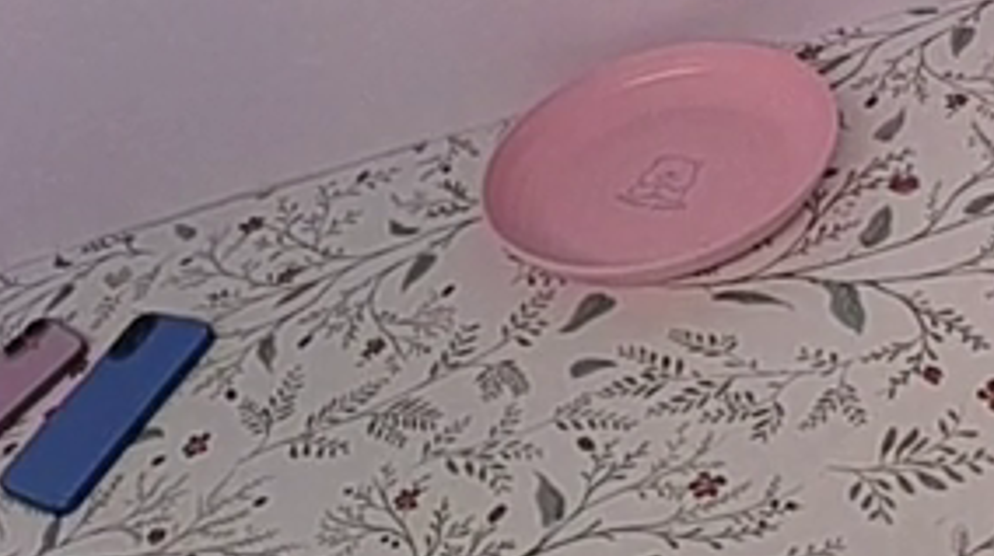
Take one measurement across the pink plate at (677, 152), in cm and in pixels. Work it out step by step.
Actual size: about 19.3 cm
Opposite edges: (492, 221), (834, 107)
Size in pixels = sqrt((834 - 492)^2 + (221 - 107)^2) = 360 px
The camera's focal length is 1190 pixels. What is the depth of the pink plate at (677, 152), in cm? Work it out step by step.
Distance from the camera = focal length * actual size / size in pixels = 1190 * 19.3 / 360 = 63.8 cm
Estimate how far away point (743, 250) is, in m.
0.56
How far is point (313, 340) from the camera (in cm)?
65.5
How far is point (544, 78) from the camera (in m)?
0.73
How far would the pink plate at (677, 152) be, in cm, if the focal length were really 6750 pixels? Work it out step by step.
Distance from the camera = focal length * actual size / size in pixels = 6750 * 19.3 / 360 = 361.9 cm
